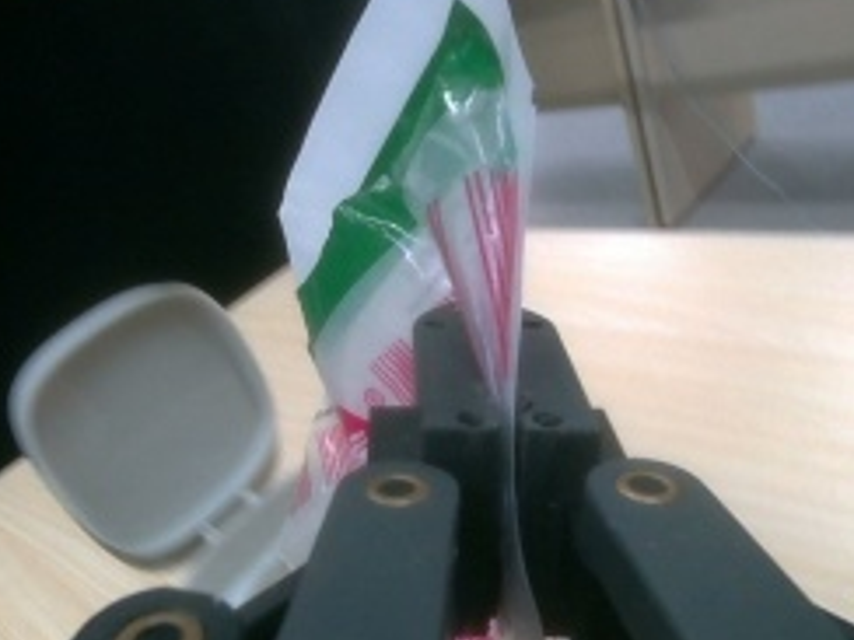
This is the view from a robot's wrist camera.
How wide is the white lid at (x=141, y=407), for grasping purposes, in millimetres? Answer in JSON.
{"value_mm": 73}
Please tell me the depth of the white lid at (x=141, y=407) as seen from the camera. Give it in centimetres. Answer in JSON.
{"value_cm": 23.8}
